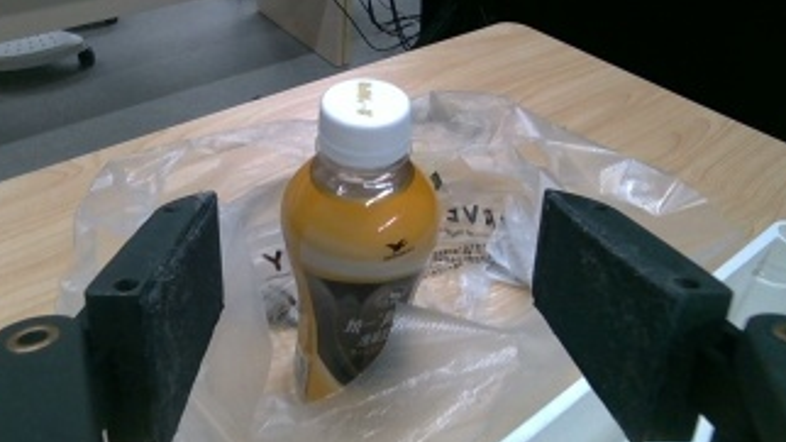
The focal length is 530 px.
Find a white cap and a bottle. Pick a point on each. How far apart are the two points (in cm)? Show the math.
White cap: pixel (364, 106), depth ≈ 16.7 cm
Bottle: pixel (357, 201), depth ≈ 17.5 cm
Offset in the image plane ≈ 3.0 cm
Depth offset = 17.5 − 16.7 = 0.8 cm
Distance = √(offset in the image plane² + depth offset²) = √(3.0² + 0.8²) = 3.1 cm
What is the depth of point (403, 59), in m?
0.547
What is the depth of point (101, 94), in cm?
164.7
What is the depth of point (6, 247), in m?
0.345
